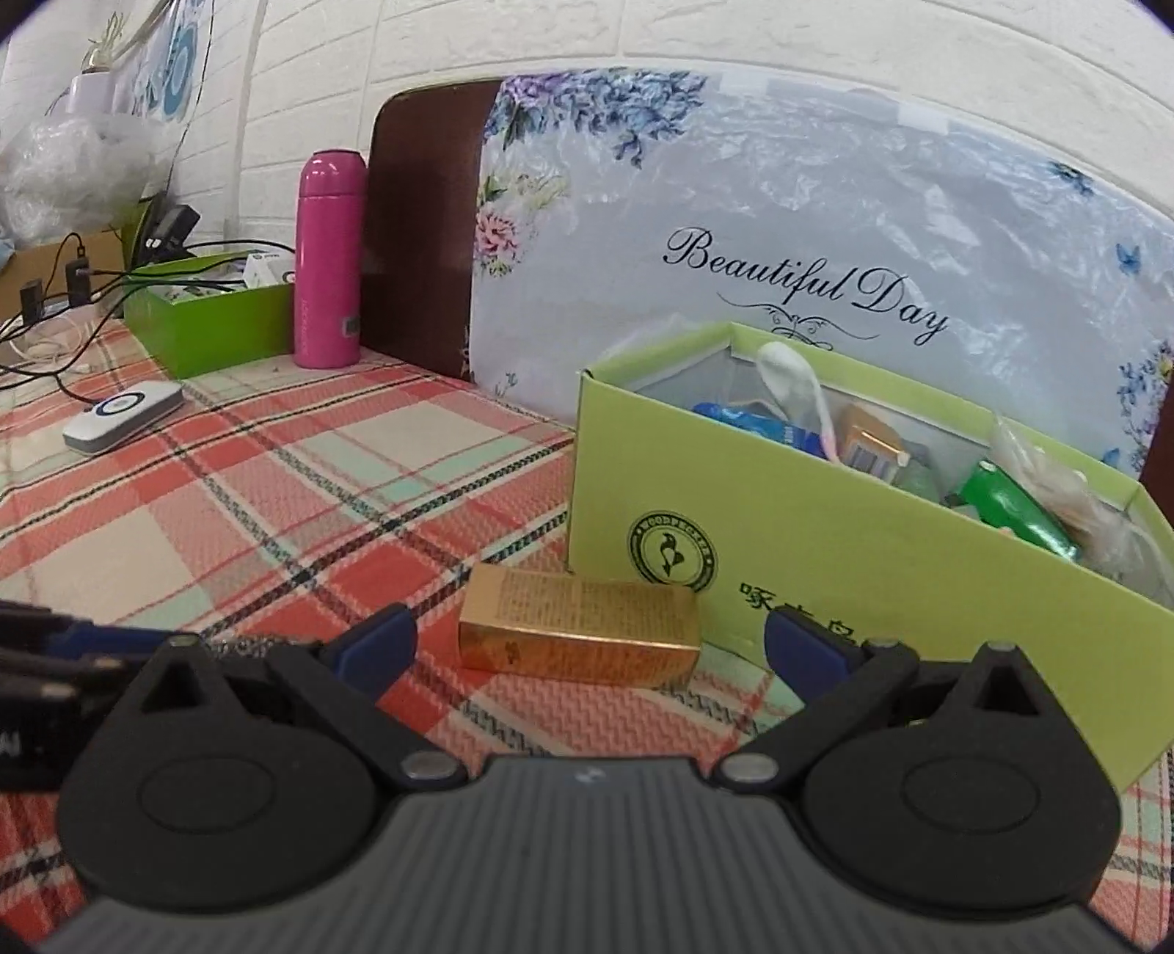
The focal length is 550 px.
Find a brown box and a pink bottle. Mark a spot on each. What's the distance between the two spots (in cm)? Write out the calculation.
Brown box: at (569, 627), depth ≈ 17.2 cm
Pink bottle: at (332, 194), depth ≈ 38.5 cm
Gap in the image plane ≈ 36.0 cm
Depth gap = 38.5 - 17.2 = 21.3 cm
Straight-line distance = √(gap in the image plane² + depth gap²) = √(36.0² + 21.3²) = 41.8 cm
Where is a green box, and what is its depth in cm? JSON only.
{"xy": [764, 521], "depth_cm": 17.1}
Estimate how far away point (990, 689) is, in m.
0.070
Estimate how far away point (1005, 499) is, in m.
0.160
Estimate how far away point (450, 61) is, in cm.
37.3
